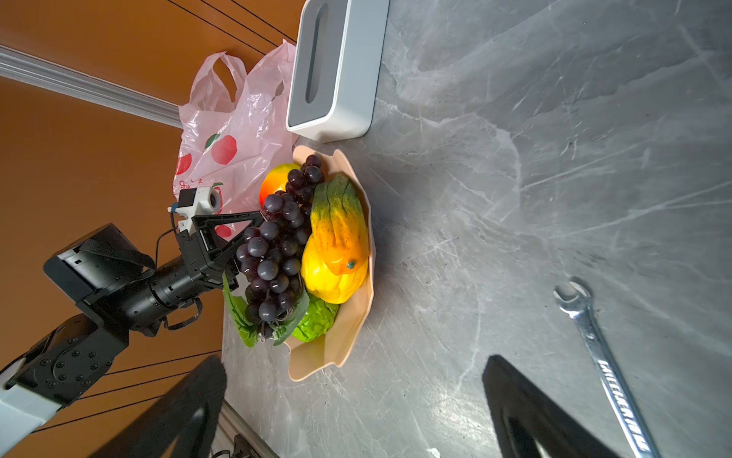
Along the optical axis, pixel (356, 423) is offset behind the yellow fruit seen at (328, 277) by 8.3 cm.
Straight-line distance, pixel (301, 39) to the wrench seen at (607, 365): 46.1 cm.
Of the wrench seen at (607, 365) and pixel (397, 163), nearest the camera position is the wrench seen at (607, 365).
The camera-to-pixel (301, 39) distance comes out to 37.5 cm.
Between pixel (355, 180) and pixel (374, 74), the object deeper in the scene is pixel (374, 74).
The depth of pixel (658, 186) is 14.8 cm.
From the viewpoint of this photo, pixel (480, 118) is 22.8 cm away.
